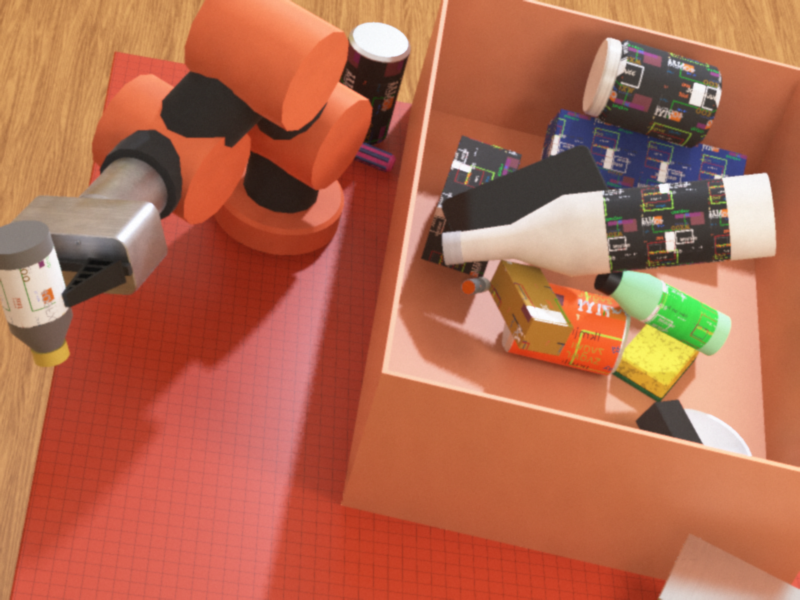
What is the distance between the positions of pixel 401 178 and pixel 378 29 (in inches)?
6.44

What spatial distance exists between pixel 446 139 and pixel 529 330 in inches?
16.90

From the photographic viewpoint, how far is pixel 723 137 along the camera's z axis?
199.0 cm

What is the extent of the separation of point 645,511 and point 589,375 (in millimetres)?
247

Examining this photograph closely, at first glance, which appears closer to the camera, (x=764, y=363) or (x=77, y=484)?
(x=77, y=484)

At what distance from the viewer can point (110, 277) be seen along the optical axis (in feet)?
4.854

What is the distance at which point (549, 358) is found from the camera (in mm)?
1724

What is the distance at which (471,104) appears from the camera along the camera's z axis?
1.997 metres

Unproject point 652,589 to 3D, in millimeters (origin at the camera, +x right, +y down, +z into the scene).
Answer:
(222, 255, 1577)

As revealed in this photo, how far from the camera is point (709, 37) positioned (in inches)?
142.15

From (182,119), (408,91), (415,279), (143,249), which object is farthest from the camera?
(408,91)

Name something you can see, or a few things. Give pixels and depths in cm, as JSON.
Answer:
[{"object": "jar", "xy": [653, 92], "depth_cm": 182.3}, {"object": "bottle", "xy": [34, 291], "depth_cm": 143.7}]

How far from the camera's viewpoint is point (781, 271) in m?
1.825

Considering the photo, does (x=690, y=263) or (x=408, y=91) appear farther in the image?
(x=408, y=91)

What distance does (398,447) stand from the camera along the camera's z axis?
1511mm

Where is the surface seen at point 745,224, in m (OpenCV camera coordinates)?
(0.310, -0.068, 1.607)

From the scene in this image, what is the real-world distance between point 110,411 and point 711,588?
0.543 metres

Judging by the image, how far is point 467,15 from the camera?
1920 millimetres
